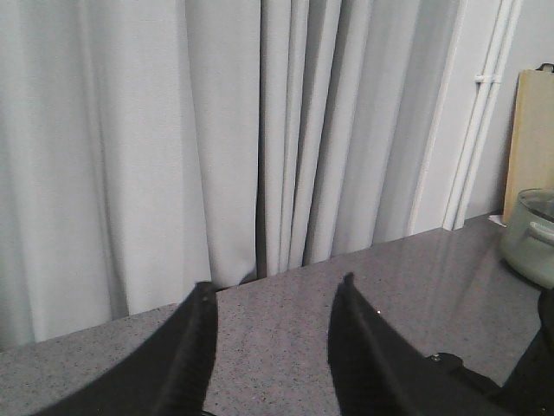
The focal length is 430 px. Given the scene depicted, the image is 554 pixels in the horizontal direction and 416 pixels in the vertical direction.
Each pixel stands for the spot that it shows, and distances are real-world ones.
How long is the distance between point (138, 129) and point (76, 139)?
6.8cm

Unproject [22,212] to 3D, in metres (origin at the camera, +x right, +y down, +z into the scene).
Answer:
(-0.275, 0.024, 0.466)

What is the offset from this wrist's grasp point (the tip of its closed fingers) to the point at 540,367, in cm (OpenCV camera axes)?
(17.1, 8.1, 16.3)

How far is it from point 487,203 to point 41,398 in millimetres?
1022

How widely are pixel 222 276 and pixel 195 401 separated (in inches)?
24.93

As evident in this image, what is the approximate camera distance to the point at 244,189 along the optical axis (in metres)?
0.666

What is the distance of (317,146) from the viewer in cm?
72.4

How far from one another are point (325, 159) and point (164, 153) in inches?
12.13

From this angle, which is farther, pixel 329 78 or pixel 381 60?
pixel 381 60

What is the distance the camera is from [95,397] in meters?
0.063

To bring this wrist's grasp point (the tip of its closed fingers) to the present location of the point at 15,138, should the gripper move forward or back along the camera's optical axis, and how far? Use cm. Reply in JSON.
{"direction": "forward", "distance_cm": 32.2}

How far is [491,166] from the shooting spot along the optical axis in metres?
1.031

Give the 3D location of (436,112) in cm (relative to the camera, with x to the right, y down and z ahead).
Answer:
(31.4, -15.5, 84.7)

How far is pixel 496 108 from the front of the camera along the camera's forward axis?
961 mm

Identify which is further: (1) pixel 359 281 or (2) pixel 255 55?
(1) pixel 359 281

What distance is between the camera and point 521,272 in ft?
2.621

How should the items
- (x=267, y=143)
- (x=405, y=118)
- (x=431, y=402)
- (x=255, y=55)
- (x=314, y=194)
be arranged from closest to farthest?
(x=431, y=402), (x=255, y=55), (x=267, y=143), (x=314, y=194), (x=405, y=118)

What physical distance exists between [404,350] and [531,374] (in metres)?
0.265

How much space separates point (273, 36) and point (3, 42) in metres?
0.320

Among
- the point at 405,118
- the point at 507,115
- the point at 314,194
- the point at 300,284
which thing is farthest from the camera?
the point at 507,115

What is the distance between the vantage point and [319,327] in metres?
0.615

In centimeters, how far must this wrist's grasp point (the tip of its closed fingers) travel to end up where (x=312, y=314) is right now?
55.0

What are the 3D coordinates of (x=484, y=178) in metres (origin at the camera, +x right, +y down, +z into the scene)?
(0.497, -0.031, 1.033)

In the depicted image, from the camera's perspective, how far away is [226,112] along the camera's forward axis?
1.970 feet

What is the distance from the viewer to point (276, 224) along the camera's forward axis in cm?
71.3

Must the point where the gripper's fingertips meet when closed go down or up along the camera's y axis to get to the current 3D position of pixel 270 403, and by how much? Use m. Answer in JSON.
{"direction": "down", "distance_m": 0.204}

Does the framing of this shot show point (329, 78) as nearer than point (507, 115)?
Yes
